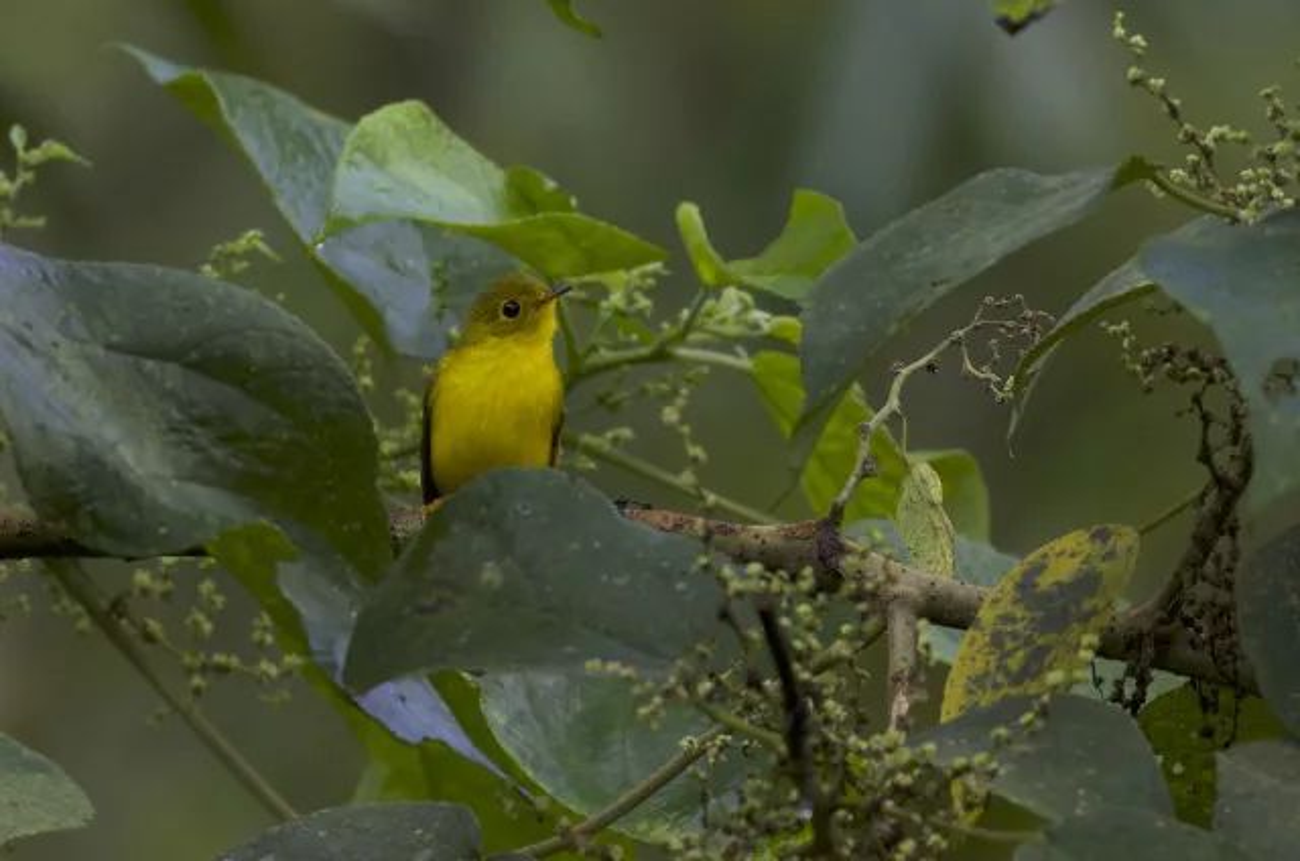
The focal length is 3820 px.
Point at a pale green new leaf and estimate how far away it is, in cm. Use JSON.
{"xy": [468, 195], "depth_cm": 138.4}
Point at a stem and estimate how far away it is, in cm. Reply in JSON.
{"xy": [163, 689], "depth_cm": 131.2}
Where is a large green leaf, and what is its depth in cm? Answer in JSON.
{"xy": [299, 187], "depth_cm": 141.5}
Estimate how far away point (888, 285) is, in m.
0.989
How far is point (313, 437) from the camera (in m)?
1.034
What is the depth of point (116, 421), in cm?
102.9
